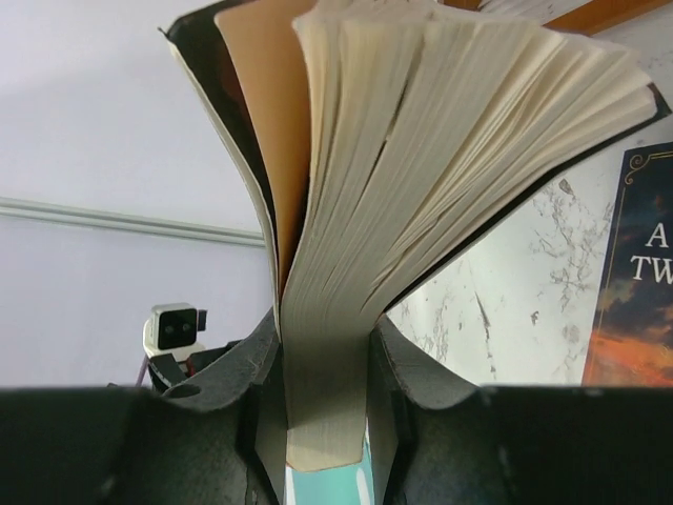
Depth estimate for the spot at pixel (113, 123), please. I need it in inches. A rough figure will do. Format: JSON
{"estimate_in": 26}
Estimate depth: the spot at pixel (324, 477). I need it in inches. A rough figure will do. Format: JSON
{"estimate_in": 25}
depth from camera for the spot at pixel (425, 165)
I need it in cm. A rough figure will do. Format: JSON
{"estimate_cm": 8}
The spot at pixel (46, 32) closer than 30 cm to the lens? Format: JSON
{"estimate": false}
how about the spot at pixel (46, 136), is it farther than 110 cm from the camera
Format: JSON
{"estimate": false}
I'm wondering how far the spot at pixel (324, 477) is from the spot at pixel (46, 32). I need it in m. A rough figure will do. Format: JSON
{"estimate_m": 0.72}
